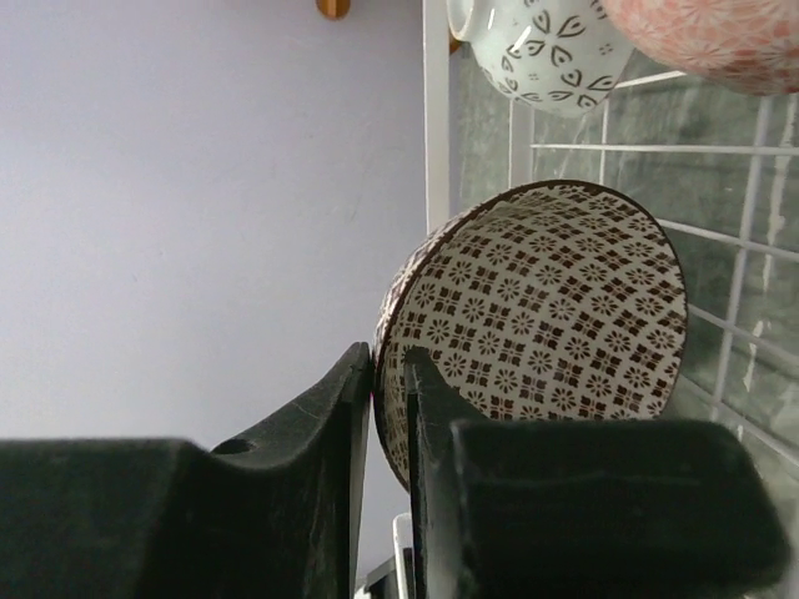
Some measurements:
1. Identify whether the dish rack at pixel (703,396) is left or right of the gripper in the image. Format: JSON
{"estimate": "right"}
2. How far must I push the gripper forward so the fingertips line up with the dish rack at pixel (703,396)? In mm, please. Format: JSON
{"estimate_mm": 27}
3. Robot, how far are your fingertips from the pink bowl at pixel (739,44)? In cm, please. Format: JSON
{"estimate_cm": 11.4}
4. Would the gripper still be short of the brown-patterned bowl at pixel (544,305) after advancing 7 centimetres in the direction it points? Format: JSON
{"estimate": false}
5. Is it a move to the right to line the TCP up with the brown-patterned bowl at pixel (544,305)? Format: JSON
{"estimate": true}
